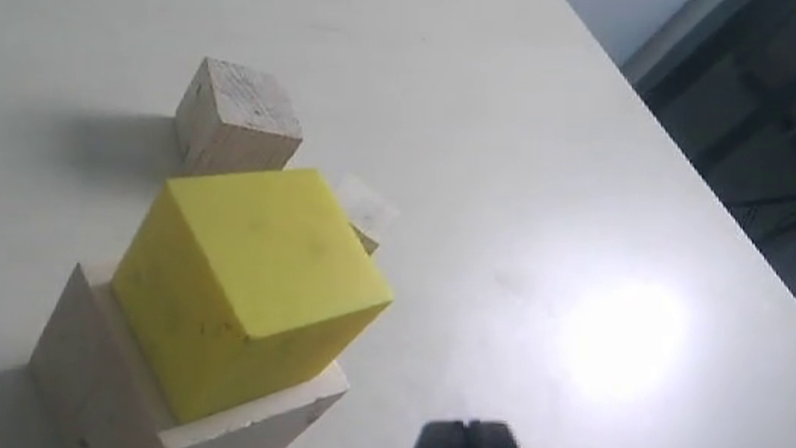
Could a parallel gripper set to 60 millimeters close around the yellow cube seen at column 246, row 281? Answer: No
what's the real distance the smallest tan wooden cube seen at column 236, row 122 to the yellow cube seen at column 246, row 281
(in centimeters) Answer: Approx. 19.7 centimeters
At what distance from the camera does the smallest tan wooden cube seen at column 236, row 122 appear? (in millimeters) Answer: Approx. 401 millimeters
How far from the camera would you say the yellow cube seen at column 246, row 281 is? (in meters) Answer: Approx. 0.231 meters
